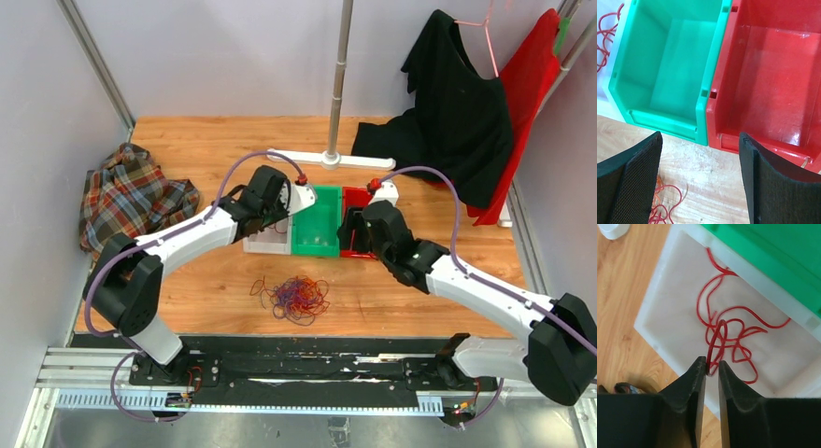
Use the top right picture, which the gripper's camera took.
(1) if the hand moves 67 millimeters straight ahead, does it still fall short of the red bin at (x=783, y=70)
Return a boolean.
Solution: true
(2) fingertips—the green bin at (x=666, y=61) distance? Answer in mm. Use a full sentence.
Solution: The Euclidean distance from the gripper fingertips to the green bin at (x=666, y=61) is 187 millimeters.
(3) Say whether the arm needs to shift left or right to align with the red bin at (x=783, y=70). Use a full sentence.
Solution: In the photo, the red bin at (x=783, y=70) is found to the right of the gripper.
